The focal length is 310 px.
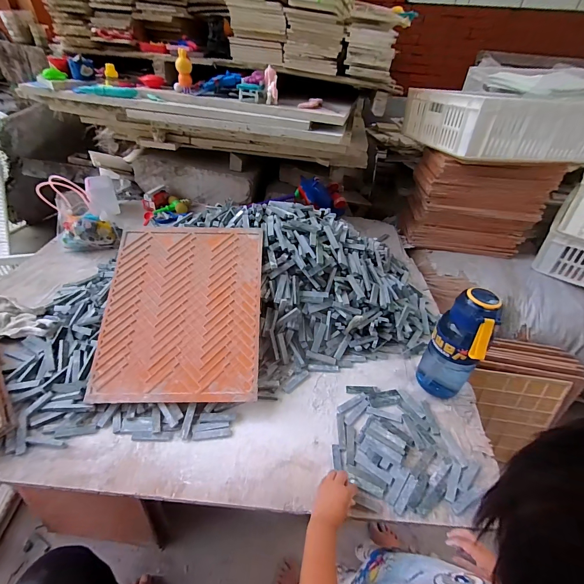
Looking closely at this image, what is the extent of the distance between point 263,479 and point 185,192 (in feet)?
3.476

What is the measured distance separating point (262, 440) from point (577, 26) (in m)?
2.535

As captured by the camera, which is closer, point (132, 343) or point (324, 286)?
point (132, 343)

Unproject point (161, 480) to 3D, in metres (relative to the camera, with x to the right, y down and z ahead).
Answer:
(-0.212, 0.306, 0.498)

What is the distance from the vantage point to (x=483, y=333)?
1.563 feet

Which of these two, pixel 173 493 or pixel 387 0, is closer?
pixel 173 493

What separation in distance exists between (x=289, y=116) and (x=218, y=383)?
0.687m

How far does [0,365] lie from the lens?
23.96 inches

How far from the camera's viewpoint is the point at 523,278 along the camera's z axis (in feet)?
3.288

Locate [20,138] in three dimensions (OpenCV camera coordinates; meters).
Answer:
(-1.012, -0.572, 1.143)

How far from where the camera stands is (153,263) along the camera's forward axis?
0.658m

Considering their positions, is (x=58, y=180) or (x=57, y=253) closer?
(x=58, y=180)

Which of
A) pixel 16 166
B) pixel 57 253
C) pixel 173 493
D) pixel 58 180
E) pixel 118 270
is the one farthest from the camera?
pixel 16 166

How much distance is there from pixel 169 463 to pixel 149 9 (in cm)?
110.9

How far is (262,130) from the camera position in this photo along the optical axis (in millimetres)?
834

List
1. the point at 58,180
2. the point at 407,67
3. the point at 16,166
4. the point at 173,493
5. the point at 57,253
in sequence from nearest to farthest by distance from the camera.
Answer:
1. the point at 173,493
2. the point at 58,180
3. the point at 57,253
4. the point at 16,166
5. the point at 407,67

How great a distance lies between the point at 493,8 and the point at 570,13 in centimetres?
38.0

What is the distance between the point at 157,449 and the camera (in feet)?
1.738

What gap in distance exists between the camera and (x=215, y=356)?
59.4cm

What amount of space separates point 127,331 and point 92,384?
0.110 meters

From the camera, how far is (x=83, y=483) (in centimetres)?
48.3

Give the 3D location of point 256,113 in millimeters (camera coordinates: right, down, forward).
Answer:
(-94, -478, 822)

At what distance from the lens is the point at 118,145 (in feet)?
3.728
